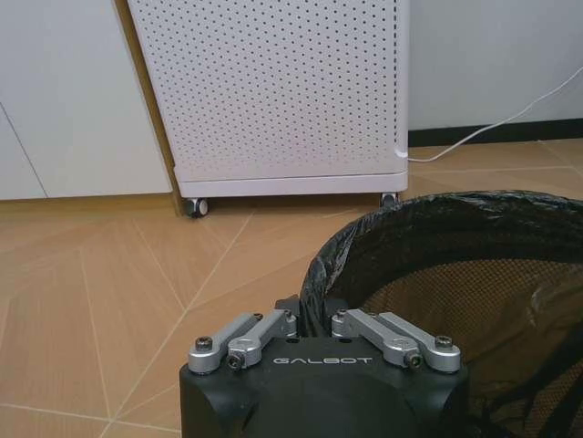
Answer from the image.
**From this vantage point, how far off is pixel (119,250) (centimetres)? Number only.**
82.3

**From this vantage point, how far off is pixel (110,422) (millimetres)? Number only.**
437

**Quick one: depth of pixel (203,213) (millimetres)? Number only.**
920

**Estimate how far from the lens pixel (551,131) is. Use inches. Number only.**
42.1

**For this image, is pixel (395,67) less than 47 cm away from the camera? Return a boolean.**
false

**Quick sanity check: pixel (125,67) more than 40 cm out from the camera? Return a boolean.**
true

